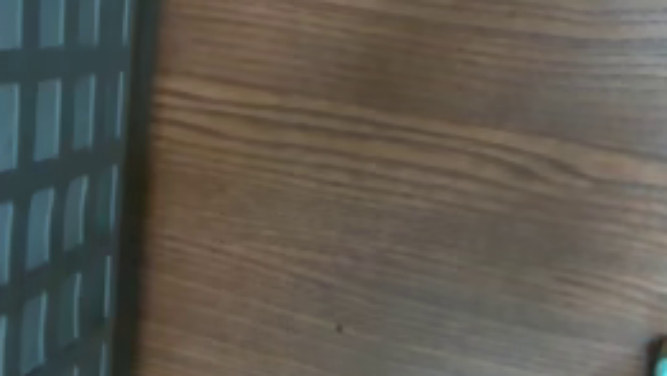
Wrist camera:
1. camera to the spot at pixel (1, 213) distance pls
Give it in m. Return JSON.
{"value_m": 0.267}
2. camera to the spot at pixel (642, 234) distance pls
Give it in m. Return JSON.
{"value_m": 0.317}
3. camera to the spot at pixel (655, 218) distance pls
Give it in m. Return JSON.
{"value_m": 0.314}
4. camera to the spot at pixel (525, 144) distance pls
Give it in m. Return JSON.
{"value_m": 0.326}
